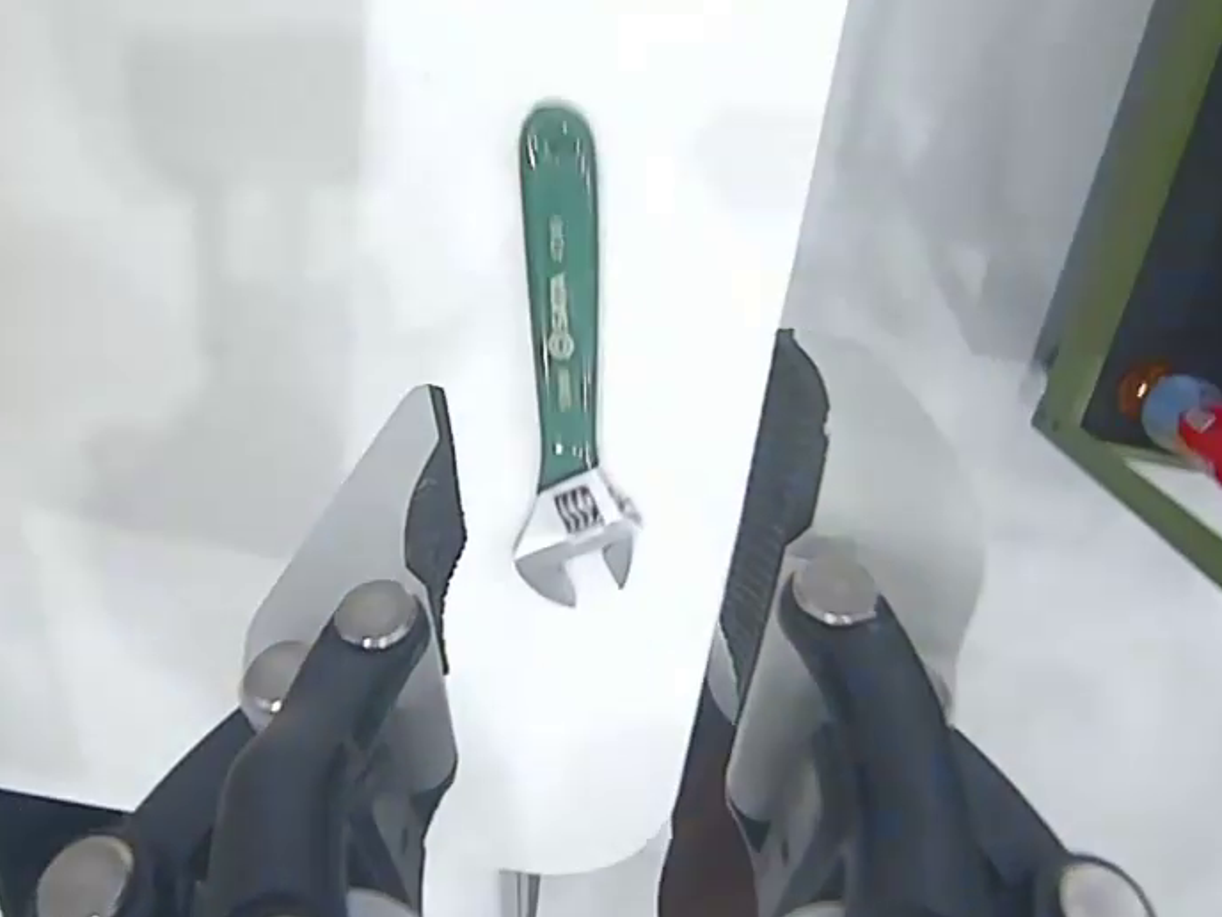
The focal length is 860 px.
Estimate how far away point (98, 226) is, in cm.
25.2
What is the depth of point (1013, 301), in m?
0.875
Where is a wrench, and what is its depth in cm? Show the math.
Pixel: (565, 338)
Edge pixels: (574, 607), (582, 116)
Apparent size = √((582 − 574)² + (607 − 116)²) = 491 px
True size ≈ 15.6 cm
Depth = focal length × true size ÷ apparent size = 860 × 15.6 ÷ 491 = 27.3 cm
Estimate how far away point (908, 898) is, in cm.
6.2
